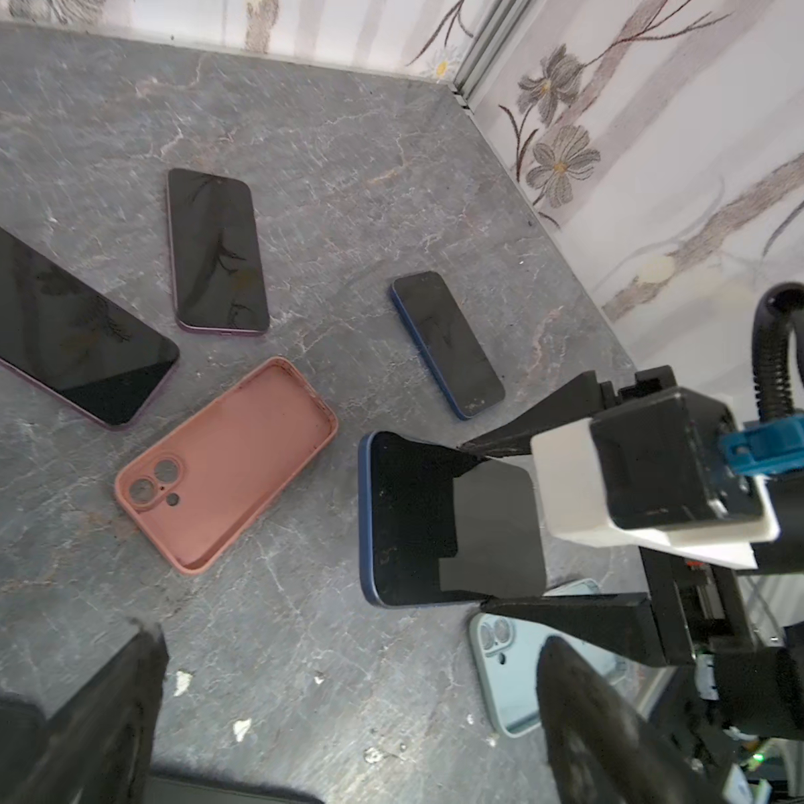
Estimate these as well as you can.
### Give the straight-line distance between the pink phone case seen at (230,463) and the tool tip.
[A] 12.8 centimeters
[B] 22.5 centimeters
B

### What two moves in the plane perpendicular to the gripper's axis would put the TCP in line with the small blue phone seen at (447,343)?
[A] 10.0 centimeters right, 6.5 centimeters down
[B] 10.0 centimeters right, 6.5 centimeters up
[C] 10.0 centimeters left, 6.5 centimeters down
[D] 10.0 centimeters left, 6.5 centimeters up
A

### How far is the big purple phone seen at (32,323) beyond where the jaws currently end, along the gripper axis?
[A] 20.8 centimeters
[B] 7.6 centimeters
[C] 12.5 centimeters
A

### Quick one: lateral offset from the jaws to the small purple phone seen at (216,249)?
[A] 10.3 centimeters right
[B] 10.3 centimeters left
B

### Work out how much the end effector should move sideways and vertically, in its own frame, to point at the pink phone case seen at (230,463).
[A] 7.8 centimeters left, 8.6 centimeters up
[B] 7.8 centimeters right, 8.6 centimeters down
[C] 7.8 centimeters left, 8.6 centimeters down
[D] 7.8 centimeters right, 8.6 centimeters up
C

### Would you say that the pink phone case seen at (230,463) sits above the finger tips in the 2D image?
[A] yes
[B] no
A

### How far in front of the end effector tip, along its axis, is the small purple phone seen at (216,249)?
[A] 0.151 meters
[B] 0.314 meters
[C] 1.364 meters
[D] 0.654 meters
B

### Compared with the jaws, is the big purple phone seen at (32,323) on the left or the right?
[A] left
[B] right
A

